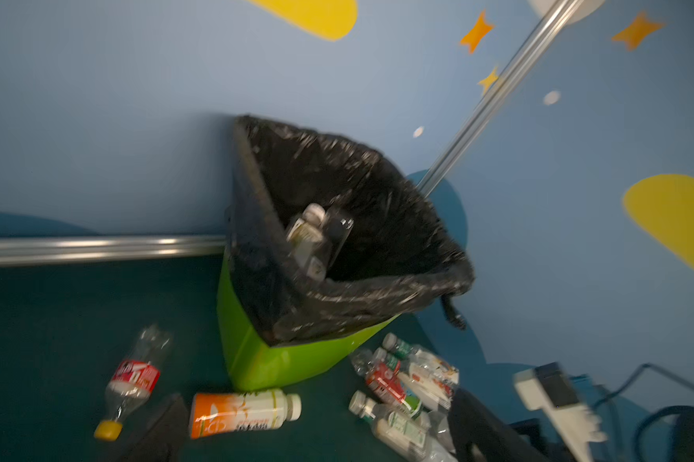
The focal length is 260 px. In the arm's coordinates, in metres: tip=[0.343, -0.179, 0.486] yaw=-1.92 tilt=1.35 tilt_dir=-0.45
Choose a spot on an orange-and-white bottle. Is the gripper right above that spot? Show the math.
Orange-and-white bottle: pixel (257, 410)
Where the gripper would land: below the picture
Offset right in the picture ≈ 0.069 m
Offset up in the picture ≈ 0.134 m
Picture right, in the arm's axes = (cos(yaw), sin(yaw)) = (cos(-1.92), sin(-1.92)) = (-0.342, -0.940)
Picture up, in the arm's axes = (-sin(yaw), cos(yaw)) = (0.940, -0.342)
Move = offset right * picture right + offset up * picture up = 0.069 * (-0.342, -0.940) + 0.134 * (0.940, -0.342) = (0.102, -0.111) m
New position = tip + move = (0.343, -0.179) + (0.102, -0.111) = (0.445, -0.290) m
Distance to move = sqrt(0.102^2 + (-0.111)^2) = 0.151 m
Lined up (within 0.02 m)? 0.151 >= 0.02, so no
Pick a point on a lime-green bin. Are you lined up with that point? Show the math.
Lime-green bin: pixel (260, 366)
Where the gripper would land: below the picture
Offset right in the picture ≈ 0.040 m
Offset up in the picture ≈ 0.150 m
Picture right, in the arm's axes = (cos(yaw), sin(yaw)) = (cos(-1.92), sin(-1.92)) = (-0.342, -0.940)
Picture up, in the arm's axes = (-sin(yaw), cos(yaw)) = (0.940, -0.342)
Move = offset right * picture right + offset up * picture up = 0.040 * (-0.342, -0.940) + 0.150 * (0.940, -0.342) = (0.127, -0.089) m
New position = tip + move = (0.343, -0.179) + (0.127, -0.089) = (0.470, -0.268) m
Distance to move = sqrt(0.127^2 + (-0.089)^2) = 0.155 m
Lined up (within 0.02 m)? 0.155 >= 0.02, so no
